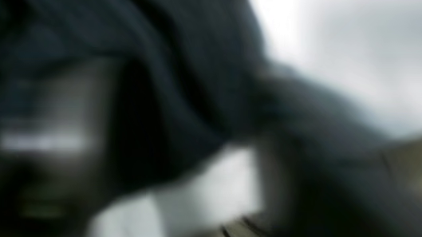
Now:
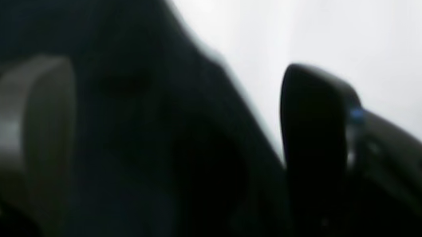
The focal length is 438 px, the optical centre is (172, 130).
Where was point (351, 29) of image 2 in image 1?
out of view
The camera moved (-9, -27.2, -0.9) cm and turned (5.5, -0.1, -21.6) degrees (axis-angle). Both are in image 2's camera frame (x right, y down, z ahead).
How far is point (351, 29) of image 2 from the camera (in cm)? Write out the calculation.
In image 1: out of view, so can't triangulate
Depth by eye ≈ 15.2 cm
